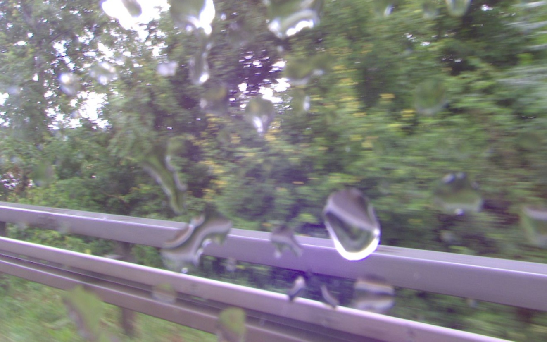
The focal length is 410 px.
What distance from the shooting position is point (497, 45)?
6010 millimetres

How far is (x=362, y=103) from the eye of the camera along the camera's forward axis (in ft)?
17.3

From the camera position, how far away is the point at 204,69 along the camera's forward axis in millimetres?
6113

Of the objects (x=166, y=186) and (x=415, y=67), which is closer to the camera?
(x=415, y=67)

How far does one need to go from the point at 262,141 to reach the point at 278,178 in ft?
1.78

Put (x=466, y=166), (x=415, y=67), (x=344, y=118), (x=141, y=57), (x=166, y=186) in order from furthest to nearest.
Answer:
1. (x=141, y=57)
2. (x=166, y=186)
3. (x=415, y=67)
4. (x=466, y=166)
5. (x=344, y=118)

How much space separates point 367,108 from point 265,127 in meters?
1.40

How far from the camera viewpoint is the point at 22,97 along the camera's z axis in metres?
8.32

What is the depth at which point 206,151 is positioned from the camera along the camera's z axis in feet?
19.5

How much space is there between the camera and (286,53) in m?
5.97

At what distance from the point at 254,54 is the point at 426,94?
100 inches

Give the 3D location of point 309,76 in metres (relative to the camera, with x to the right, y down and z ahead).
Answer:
(0.48, -1.20, 5.30)

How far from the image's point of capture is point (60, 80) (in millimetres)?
9968

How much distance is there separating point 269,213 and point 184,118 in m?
2.17

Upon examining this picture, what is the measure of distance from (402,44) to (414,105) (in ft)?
2.39

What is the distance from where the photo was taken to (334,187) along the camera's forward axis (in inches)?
163

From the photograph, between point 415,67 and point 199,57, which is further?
point 199,57

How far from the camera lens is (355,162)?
14.6 feet

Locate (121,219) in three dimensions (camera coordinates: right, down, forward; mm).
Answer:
(-2632, 810, 7002)

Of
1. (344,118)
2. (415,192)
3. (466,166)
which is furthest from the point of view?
(466,166)

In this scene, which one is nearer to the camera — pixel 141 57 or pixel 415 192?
pixel 415 192

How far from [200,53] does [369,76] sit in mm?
2285

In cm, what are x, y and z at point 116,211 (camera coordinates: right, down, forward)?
(-277, 68, 712)
